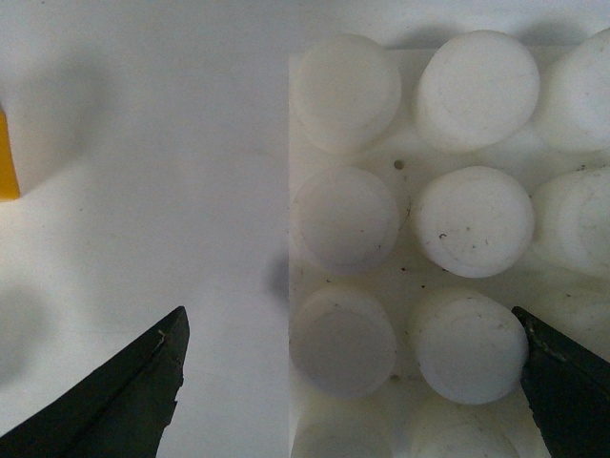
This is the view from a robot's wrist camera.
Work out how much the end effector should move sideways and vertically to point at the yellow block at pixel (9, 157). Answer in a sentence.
Translate 11.5 centimeters to the left and 2.6 centimeters up.

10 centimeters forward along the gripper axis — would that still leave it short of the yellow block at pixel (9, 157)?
No

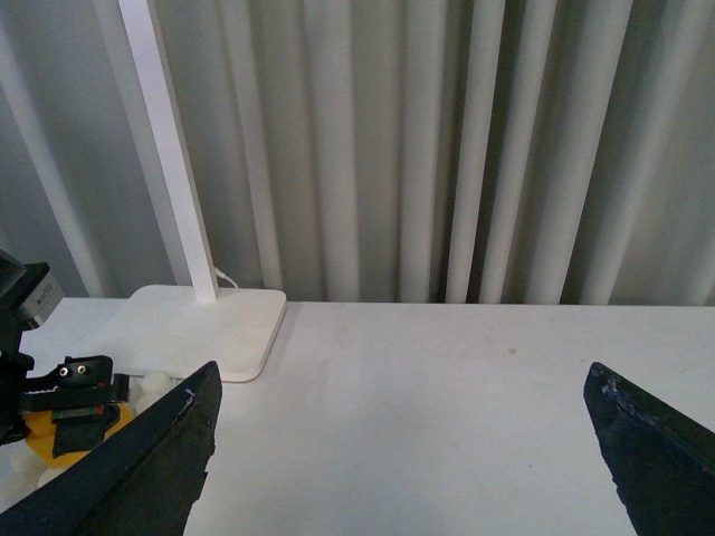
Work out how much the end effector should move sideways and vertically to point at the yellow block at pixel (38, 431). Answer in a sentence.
Translate 21.3 centimeters to the left and 15.9 centimeters down.

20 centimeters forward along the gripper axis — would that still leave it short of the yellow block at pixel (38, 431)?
No

